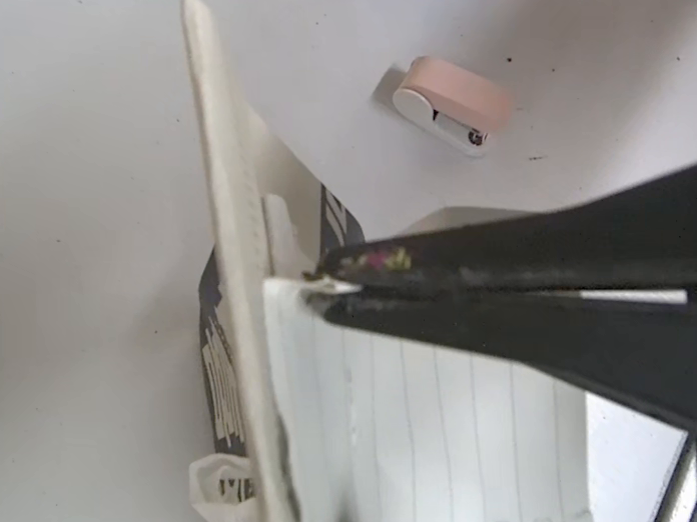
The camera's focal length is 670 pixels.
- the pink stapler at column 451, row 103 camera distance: 371 mm
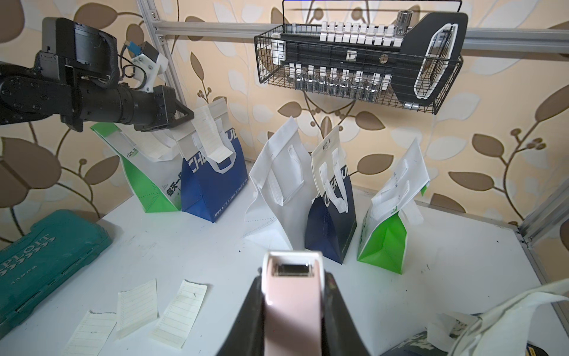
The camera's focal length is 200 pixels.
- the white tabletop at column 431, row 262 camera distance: 482 mm
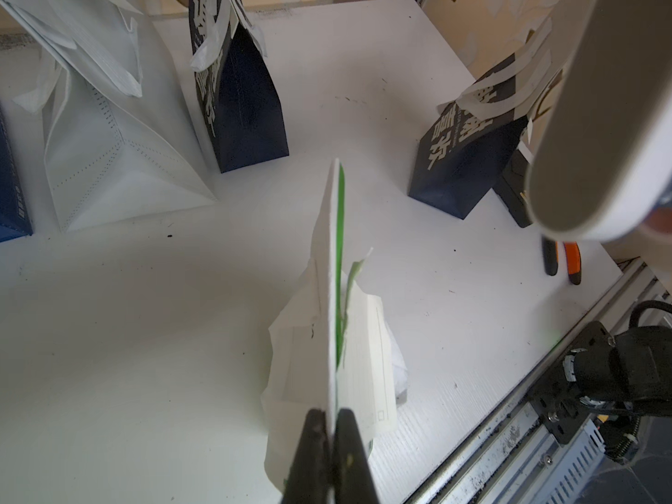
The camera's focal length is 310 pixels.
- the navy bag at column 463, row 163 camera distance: 405 mm
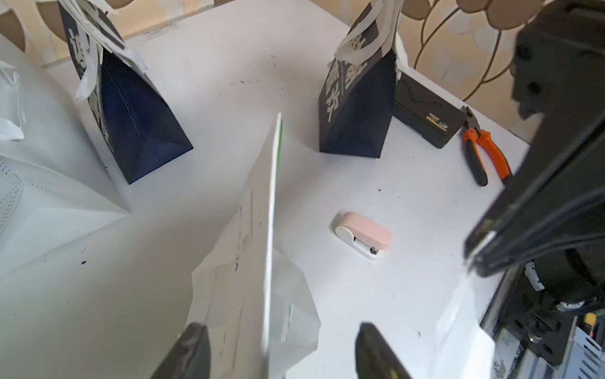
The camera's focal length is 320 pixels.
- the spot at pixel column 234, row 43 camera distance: 600 mm
